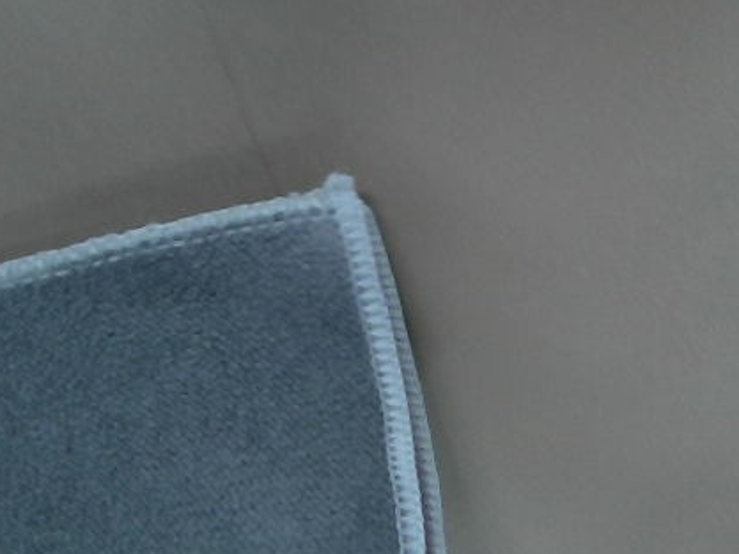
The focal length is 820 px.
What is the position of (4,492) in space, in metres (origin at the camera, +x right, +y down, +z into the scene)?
(-0.084, 0.050, 0.183)

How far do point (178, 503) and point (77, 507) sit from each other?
2.4 centimetres

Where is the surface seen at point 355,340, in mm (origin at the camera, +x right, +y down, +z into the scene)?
(-3, 15, 187)

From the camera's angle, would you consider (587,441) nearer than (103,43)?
No

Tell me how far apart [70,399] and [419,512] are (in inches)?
3.31

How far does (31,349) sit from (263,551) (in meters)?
0.071

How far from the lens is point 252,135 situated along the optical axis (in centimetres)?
18.5

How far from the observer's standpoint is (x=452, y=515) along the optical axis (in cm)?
20.4

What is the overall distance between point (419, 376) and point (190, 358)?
0.178 feet

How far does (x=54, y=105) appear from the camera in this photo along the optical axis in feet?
0.598

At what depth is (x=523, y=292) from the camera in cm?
19.3

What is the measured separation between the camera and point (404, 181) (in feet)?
0.615

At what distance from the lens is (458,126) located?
185mm

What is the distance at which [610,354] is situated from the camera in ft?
0.644

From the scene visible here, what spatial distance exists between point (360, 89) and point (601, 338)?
8.1 centimetres

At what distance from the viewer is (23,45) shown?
18.0 centimetres

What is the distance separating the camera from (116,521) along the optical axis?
183 millimetres

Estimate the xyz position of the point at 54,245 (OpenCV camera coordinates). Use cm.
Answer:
(-7.4, -0.8, 18.8)

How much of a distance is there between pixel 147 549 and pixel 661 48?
159 millimetres
